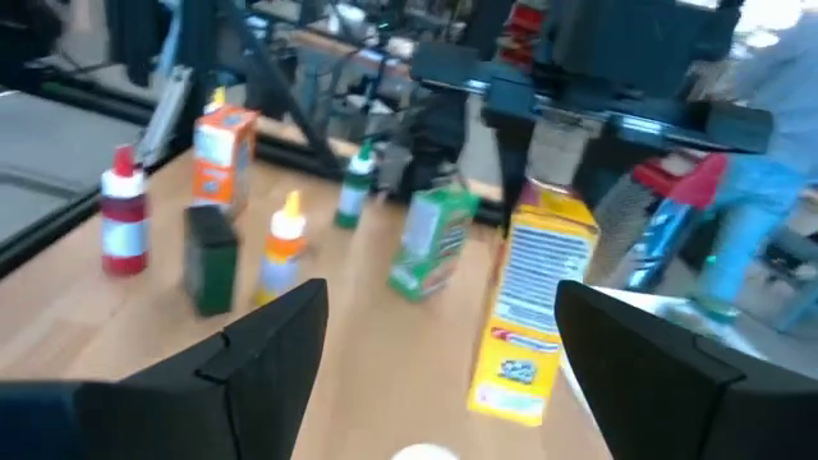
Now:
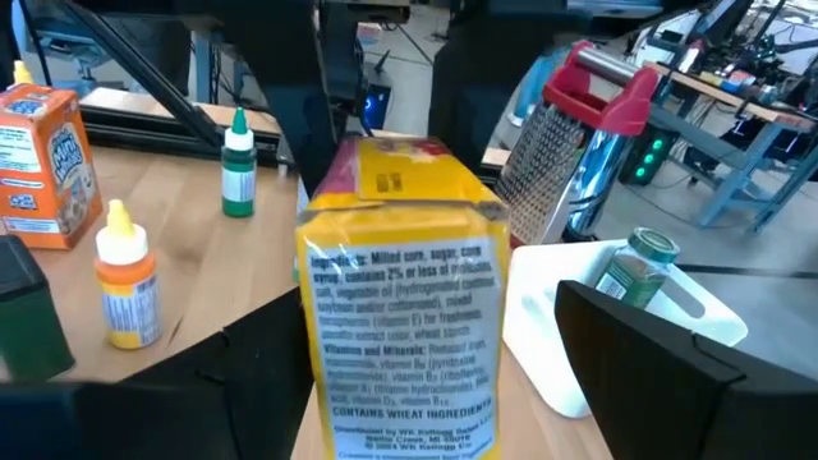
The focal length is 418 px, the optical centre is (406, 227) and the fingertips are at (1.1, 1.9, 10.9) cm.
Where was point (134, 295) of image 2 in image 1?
[285, 265]
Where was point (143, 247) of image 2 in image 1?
[301, 229]
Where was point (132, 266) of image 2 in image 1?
[289, 242]
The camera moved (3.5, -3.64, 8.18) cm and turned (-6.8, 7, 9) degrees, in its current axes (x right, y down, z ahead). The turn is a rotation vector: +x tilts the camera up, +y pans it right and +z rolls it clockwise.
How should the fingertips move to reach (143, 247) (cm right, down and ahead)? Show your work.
Same point in image 1: (301, 229)
Lens distortion: small
Corrected for the turn = (301, 229) rotated by (6.8, -7, -9) degrees = (242, 200)
Shift in x = 242 - 143 = 99 px
Pixels from centre = 242 - 406 = -164 px
Depth = (focal length × move right - pixels from centre × move ahead) / shift = (418 × 3.5 - (-164) × 8.18) / 99 = (1463 - (-1341.52)) / 99 = 2804.52 / 99 = 28.3 cm
Right of the camera = (x - centre x) × depth / focal length = (143 - 406) × 28.3 / 418 = -17.8 cm
Down from the camera = (y - centre y) × depth / focal length = (247 - 227) × 28.3 / 418 = 1.4 cm
From the fingertips = (right, down, depth) - fingertips = (-17.8, 1.4, 28.3) - (1.1, 1.9, 10.9) = (-18.9, -0.5, 17.4) cm
Between the fingers? no
